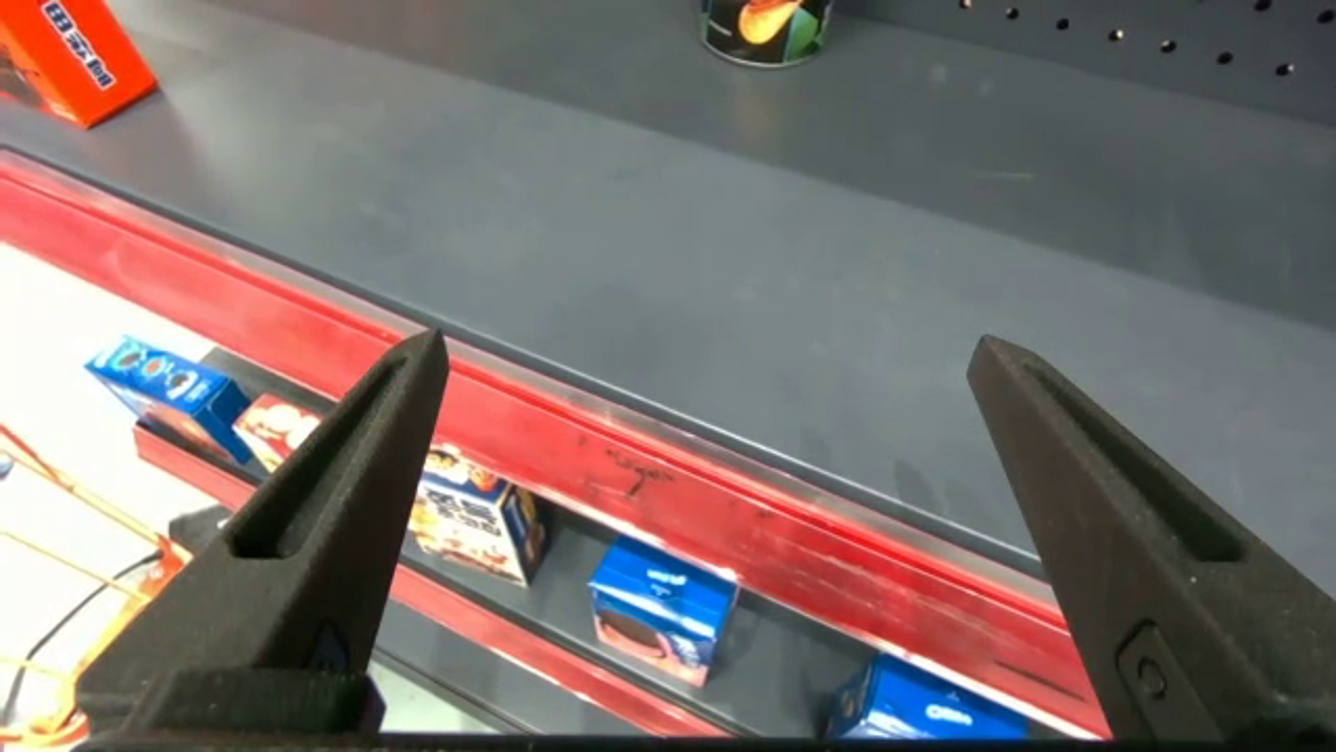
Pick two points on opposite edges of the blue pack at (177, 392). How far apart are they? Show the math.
Actual span ≈ 6.7 cm
Edges: (162, 423), (194, 361)
Apparent span = √((194 − 162)² + (423 − 361)²) = 70 px
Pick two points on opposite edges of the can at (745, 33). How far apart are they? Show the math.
Actual span ≈ 7.0 cm
Edges: (702, 33), (823, 33)
Apparent span = 823 − 702 = 121 px
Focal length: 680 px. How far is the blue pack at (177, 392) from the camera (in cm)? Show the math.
Distance from the camera = focal length × actual span / apparent span = 680 × 6.7 / 70 = 65.1 cm
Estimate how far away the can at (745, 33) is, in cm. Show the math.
Distance from the camera = focal length × actual span / apparent span = 680 × 7.0 / 121 = 39.3 cm
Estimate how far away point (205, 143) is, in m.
0.332
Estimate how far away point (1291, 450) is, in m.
0.277
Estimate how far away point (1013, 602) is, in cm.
21.2
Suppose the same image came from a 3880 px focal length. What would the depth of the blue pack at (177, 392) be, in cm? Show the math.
Distance from the camera = focal length × actual span / apparent span = 3880 × 6.7 / 70 = 371.4 cm
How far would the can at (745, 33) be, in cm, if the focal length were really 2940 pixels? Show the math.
Distance from the camera = focal length × actual span / apparent span = 2940 × 7.0 / 121 = 170.1 cm
